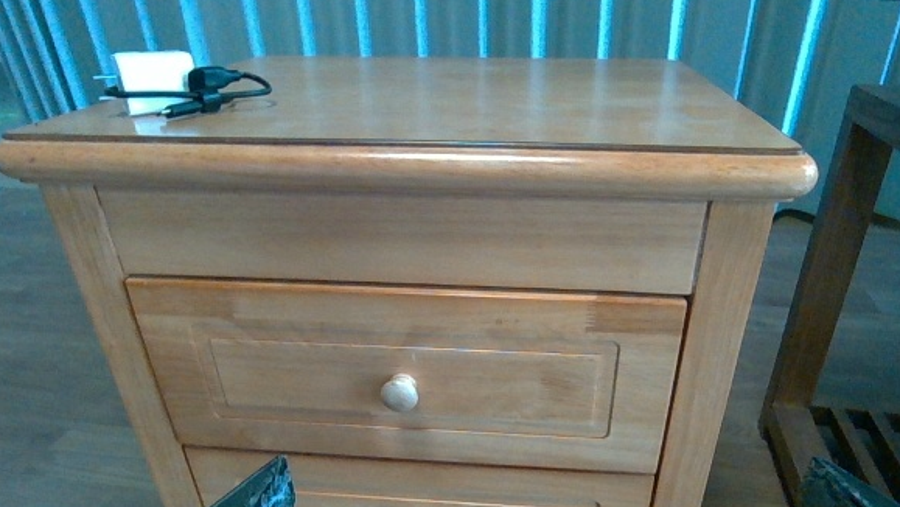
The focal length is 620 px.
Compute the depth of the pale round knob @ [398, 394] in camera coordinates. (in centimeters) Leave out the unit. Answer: 42.3
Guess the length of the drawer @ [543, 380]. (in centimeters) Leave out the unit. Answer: 37.2
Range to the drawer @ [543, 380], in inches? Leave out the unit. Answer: 16.8
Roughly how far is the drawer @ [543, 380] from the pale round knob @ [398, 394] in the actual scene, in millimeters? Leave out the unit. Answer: 99
